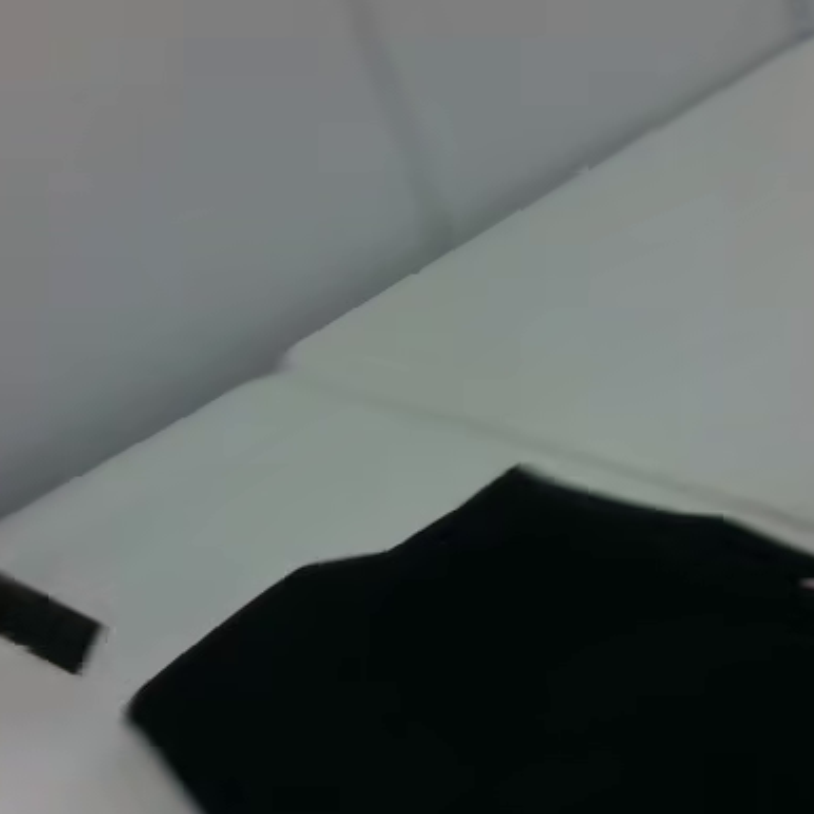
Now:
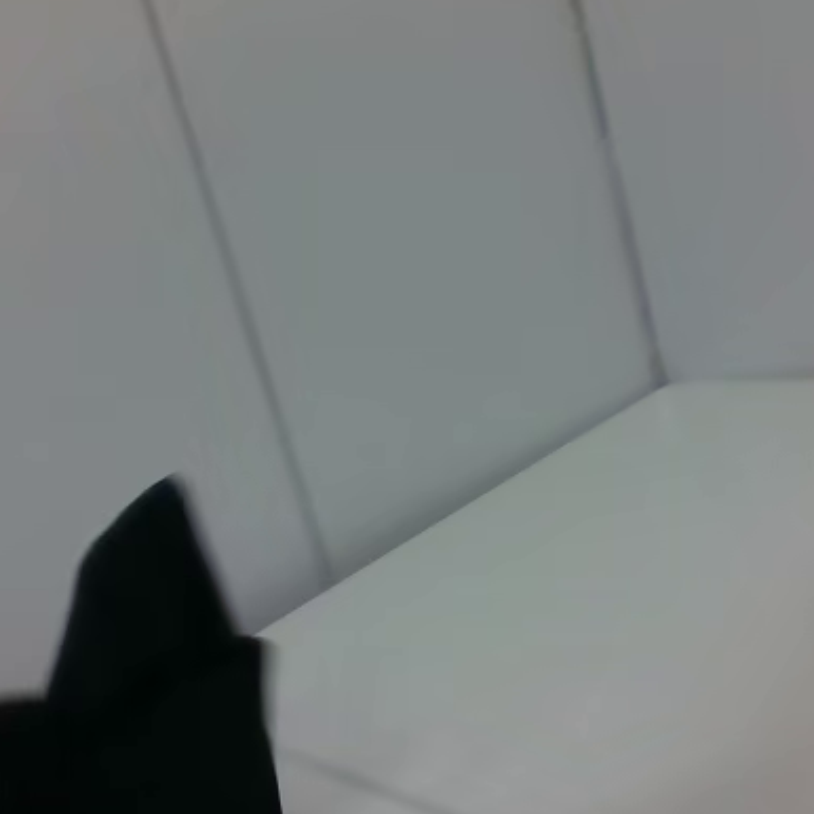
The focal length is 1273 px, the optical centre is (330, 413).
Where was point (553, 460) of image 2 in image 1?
[691, 120]
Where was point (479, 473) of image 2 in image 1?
[609, 135]
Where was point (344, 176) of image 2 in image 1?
out of view
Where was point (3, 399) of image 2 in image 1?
[104, 46]
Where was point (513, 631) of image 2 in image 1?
[645, 288]
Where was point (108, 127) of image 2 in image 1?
out of view
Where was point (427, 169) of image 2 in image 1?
out of view
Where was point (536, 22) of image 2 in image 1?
out of view
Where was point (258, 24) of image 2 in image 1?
out of view
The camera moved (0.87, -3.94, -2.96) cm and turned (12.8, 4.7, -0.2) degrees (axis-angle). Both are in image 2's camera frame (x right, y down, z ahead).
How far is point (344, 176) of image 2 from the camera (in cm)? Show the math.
Same point in image 1: out of view, so can't triangulate
Depth ~ 98.6 cm
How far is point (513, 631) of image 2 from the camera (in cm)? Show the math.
Same point in image 1: (645, 288)
Lens distortion: small
Corrected for the turn = (645, 288) rotated by (-12.8, -4.7, 0.2) degrees = (536, 574)
Disparity in y = 574 - 631 = -57 px
Pixels from centre = 574 - 413 = 161 px
Depth = (focal length * move down - pixels from centre * move ahead) / disparity = (1273 * (-3.94) - 161 * (-2.96)) / (-57) = (-5015.62 - (-476.56)) / (-57) = -4539.06 / (-57) = 79.6 cm
